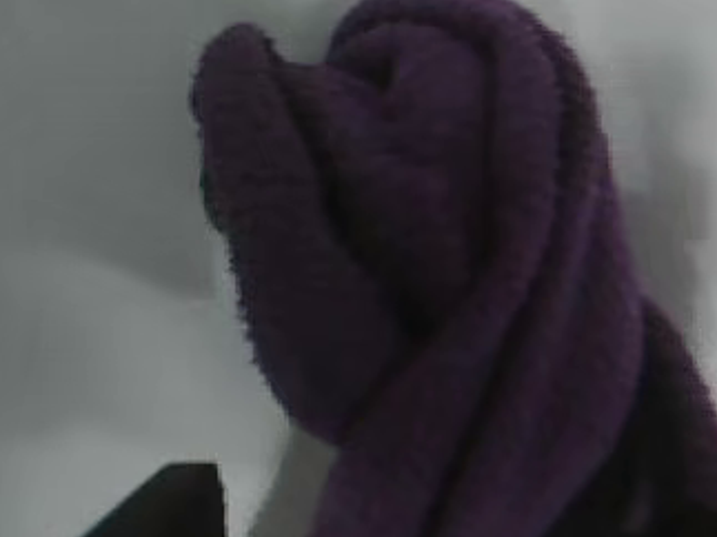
How far from the camera would you say point (647, 271) is, in inches?
7.0
depth from camera for point (620, 404)
Measure in inches.
5.4
What distance separates point (358, 38) from point (589, 365), in inches?
2.1
Checking: how far is point (38, 535) from my camera right now, in inches?
7.9
Can you tell how much farther the camera is from point (698, 158) than from point (589, 365), in inches?
1.5
Where along the depth axis is point (358, 38), counting from the camera, in inches?
6.0
Depth of point (629, 294) from the viewer, in inches?
5.6
Point (698, 158) from point (647, 271), distance, in inches?
0.8
